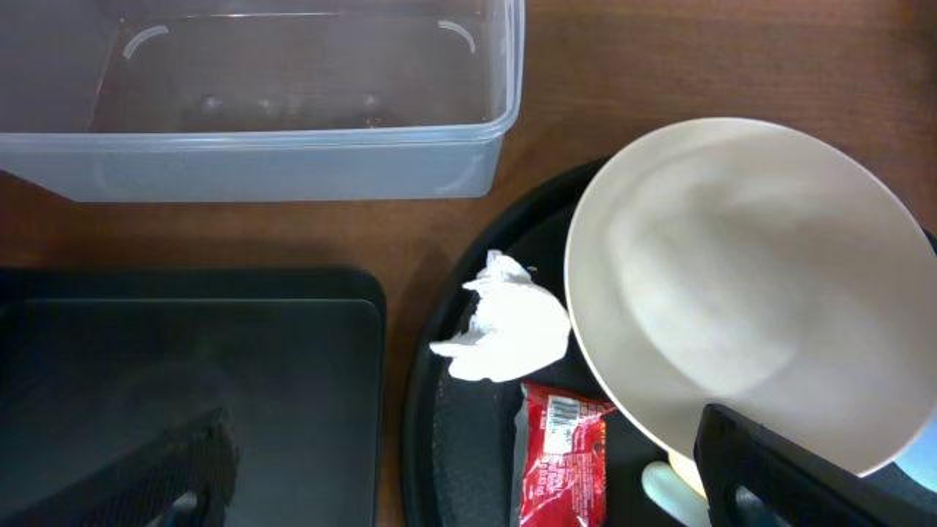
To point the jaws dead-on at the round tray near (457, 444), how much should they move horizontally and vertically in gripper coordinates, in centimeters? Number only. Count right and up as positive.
(-0.7, -14.1)

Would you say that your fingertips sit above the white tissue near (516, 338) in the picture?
no

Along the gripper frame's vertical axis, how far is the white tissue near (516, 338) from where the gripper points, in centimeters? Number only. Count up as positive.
-7.7

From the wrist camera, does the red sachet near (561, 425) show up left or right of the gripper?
right

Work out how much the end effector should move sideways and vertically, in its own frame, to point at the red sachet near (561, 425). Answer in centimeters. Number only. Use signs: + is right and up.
(5.1, -12.3)

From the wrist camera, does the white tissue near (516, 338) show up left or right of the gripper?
right

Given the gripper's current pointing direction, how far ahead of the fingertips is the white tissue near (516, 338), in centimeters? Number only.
14.4

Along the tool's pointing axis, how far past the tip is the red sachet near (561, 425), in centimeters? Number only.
12.7

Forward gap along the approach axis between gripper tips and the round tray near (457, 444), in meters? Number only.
0.130

